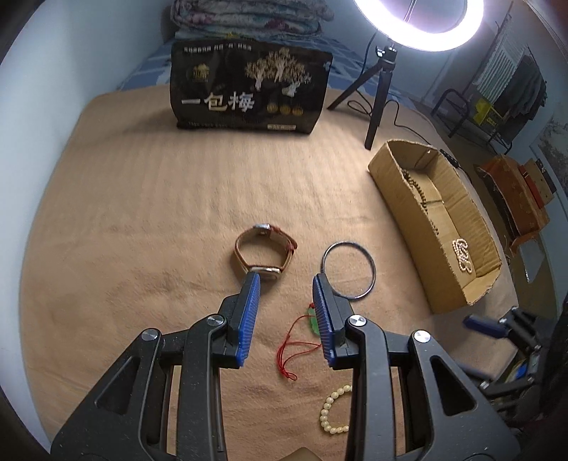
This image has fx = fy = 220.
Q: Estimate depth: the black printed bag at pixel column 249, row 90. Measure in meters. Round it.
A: About 0.28 m.
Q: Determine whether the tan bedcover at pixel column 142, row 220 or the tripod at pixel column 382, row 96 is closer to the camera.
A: Going with the tan bedcover.
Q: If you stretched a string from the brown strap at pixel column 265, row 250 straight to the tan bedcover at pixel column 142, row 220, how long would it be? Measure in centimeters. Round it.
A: Approximately 15 cm.
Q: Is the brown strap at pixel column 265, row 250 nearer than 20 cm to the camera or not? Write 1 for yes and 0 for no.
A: 0
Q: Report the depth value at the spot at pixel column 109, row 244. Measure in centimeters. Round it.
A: I'd estimate 19 cm.
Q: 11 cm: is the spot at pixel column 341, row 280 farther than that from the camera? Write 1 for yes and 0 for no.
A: 1
